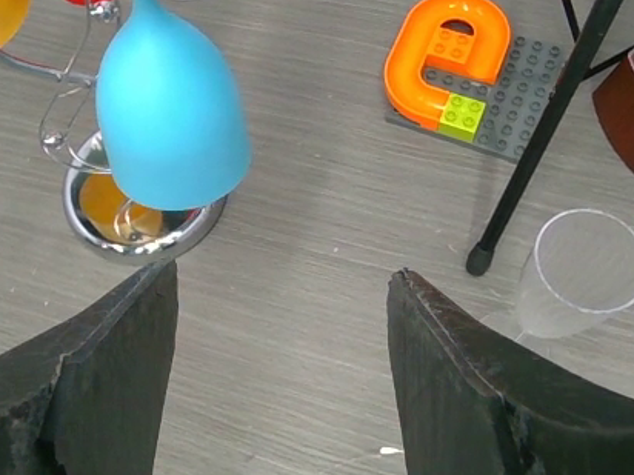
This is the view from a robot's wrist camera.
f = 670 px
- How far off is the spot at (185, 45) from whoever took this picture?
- Approx. 31.9cm
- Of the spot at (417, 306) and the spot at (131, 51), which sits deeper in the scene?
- The spot at (131, 51)
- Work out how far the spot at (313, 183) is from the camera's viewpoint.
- Approx. 58.7cm
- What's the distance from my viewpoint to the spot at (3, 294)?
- Approx. 56.5cm
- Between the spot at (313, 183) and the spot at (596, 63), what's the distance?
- Approx. 28.6cm
